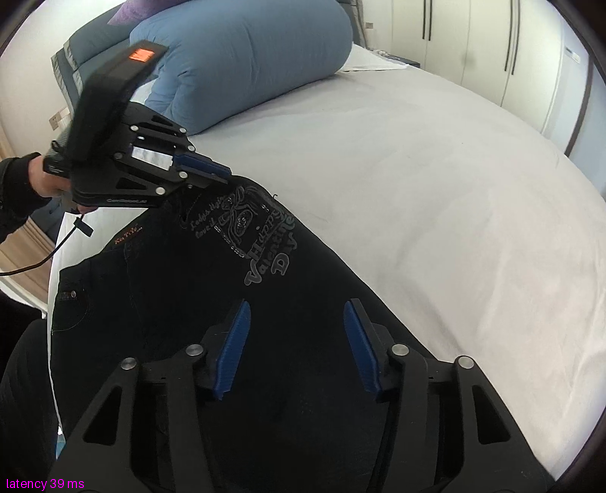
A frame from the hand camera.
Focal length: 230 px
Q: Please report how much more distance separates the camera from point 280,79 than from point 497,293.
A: ~27.2 cm
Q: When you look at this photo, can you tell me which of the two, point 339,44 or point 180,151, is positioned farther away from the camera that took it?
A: Point 339,44
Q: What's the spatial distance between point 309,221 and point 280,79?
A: ~44.8 cm
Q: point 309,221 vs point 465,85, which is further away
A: Point 465,85
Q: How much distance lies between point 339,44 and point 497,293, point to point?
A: ~79.2 cm
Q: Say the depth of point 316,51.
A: ~51.4 cm
